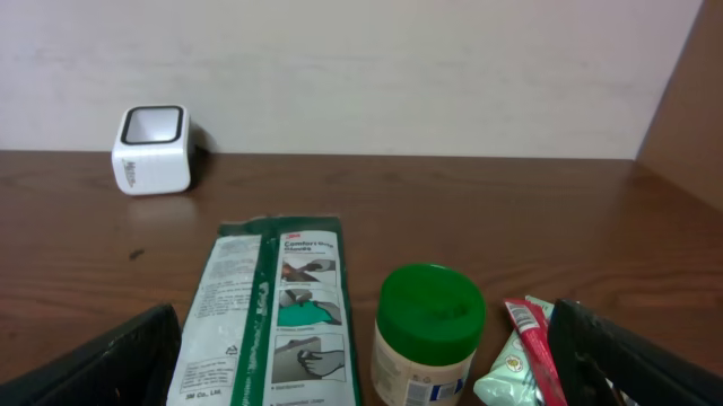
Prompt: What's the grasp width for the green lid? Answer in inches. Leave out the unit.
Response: 2.4

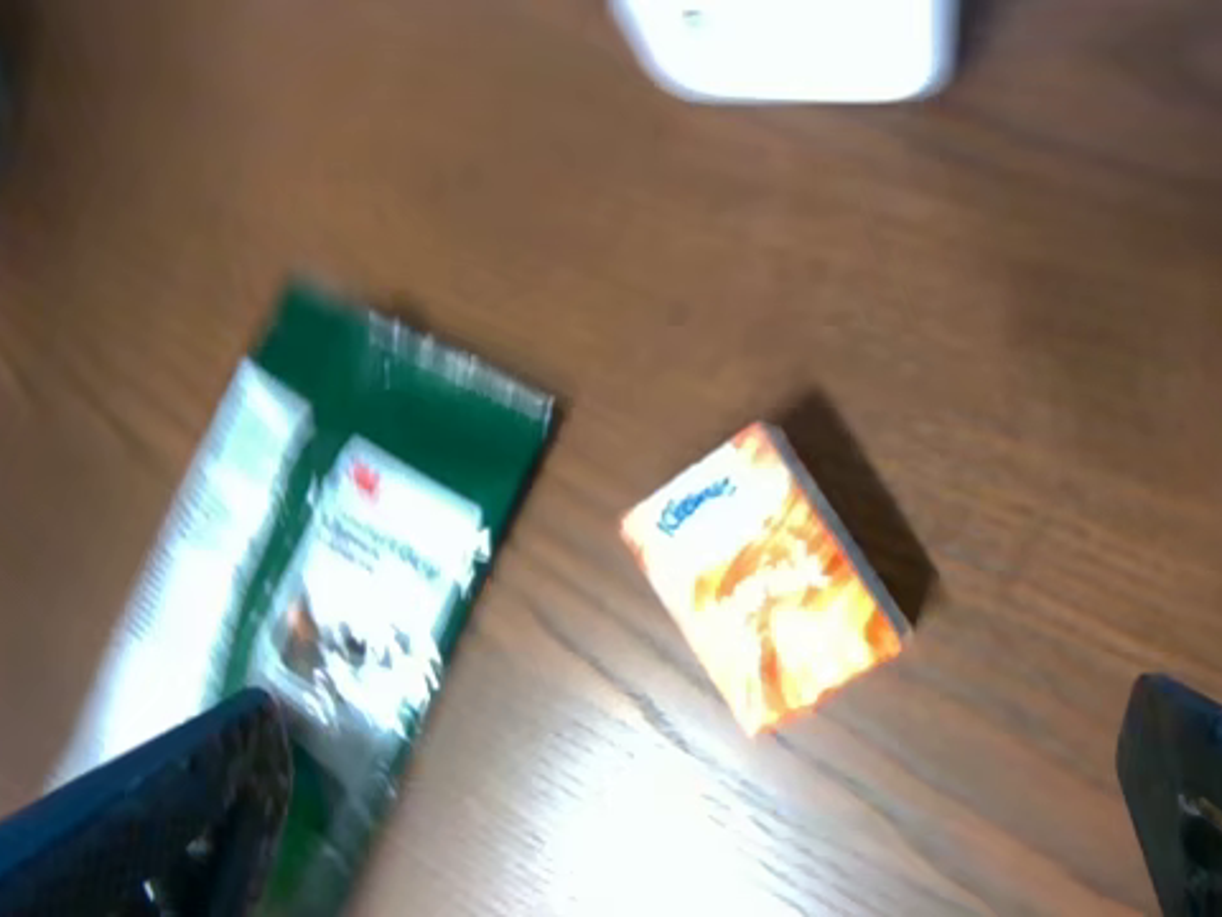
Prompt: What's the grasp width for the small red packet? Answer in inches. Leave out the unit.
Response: 2.1

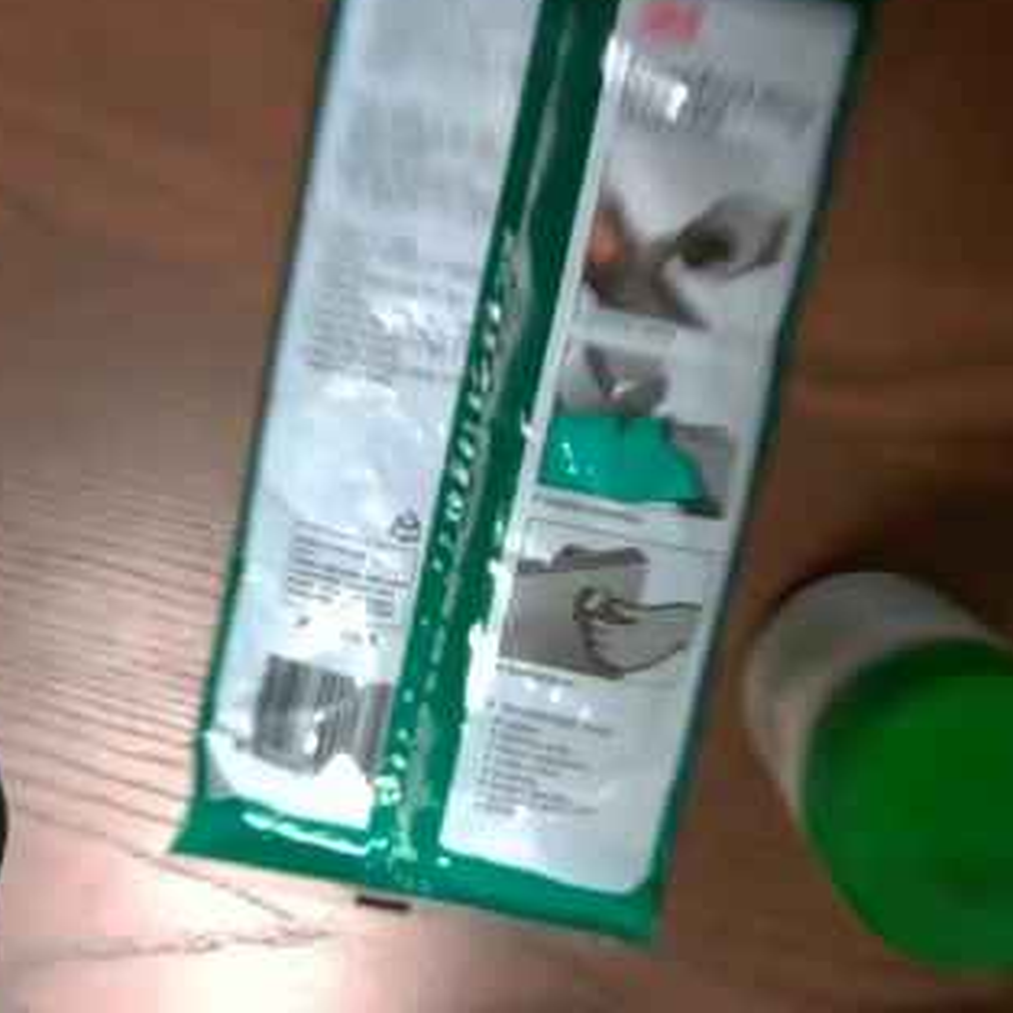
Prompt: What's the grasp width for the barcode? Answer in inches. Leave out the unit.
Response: 1.4

